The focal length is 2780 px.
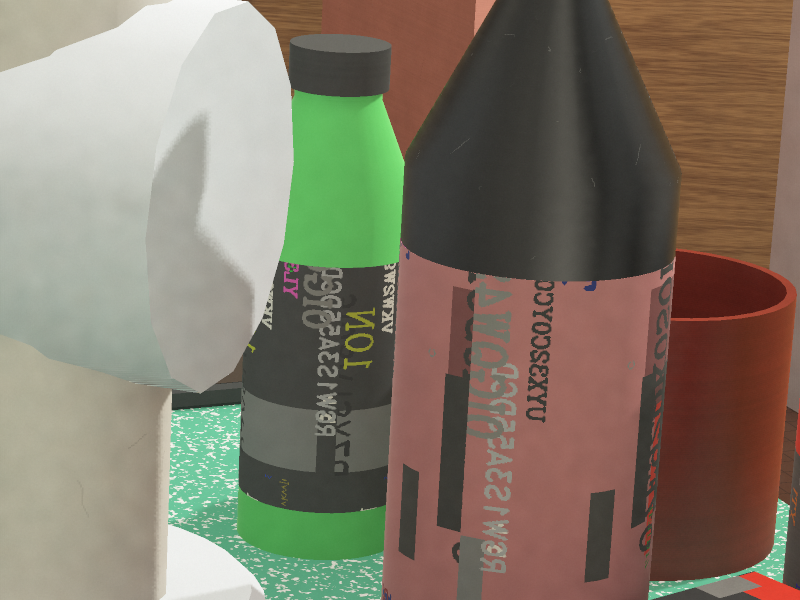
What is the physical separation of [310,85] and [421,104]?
2.257 meters

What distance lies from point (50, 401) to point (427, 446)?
95 mm

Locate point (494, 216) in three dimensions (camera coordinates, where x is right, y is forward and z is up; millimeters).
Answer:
(23, 666, 20)

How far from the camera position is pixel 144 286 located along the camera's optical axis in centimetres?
63.0

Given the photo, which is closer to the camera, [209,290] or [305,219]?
[209,290]

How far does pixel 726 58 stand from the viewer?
3513 millimetres

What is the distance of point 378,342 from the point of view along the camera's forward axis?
32.38 inches

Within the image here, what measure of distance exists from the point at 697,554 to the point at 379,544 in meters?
0.096

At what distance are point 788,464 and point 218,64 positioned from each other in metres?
2.321

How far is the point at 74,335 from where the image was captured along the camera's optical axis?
2.126 ft

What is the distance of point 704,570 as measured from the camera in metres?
0.836

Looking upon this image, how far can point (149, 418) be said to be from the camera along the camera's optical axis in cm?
68.3

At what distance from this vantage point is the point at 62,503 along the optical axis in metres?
0.671

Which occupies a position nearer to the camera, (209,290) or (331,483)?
(209,290)

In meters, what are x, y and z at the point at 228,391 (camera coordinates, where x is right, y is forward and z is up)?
(-0.060, 0.973, -0.032)

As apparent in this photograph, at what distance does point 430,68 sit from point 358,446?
2.223 m

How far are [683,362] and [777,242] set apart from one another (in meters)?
2.311

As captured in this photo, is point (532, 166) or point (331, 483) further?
point (331, 483)

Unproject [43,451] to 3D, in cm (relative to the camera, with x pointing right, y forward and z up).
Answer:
(-8.5, 66.6, -3.6)

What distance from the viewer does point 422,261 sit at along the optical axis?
2.240 ft

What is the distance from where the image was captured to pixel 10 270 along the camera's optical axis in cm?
64.1
